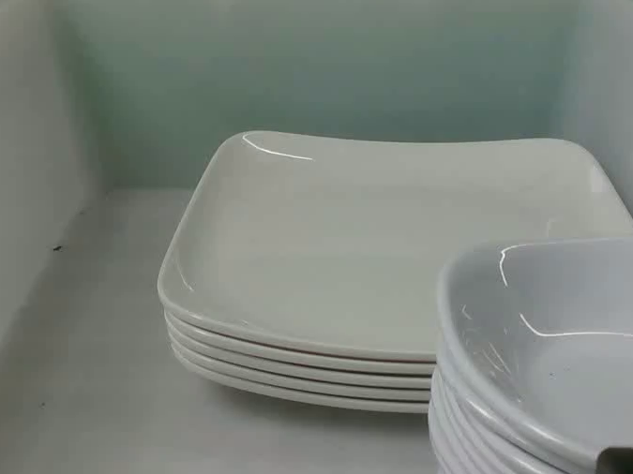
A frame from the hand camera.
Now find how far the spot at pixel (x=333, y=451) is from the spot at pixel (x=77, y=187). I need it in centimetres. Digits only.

30.3

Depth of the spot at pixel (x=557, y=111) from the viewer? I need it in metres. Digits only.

0.592

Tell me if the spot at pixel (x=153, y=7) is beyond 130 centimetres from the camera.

no

